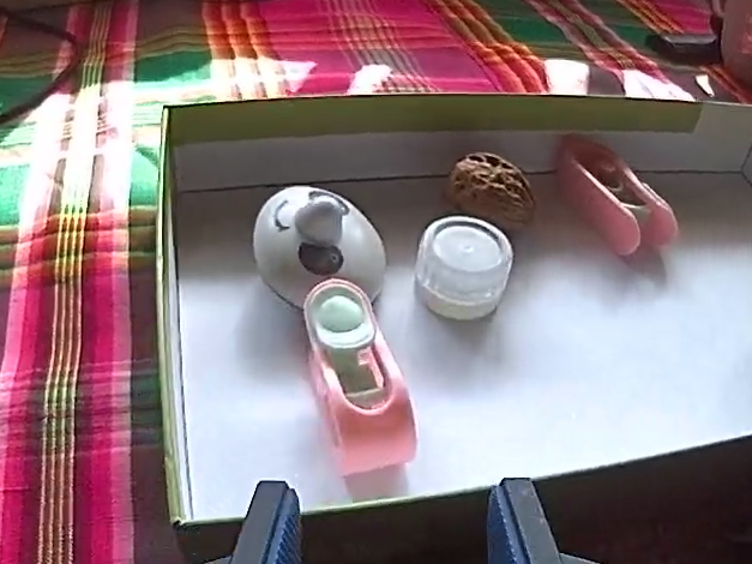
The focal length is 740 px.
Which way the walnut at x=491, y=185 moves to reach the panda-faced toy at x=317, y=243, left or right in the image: left.
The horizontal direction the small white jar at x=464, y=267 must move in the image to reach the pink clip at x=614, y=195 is right.
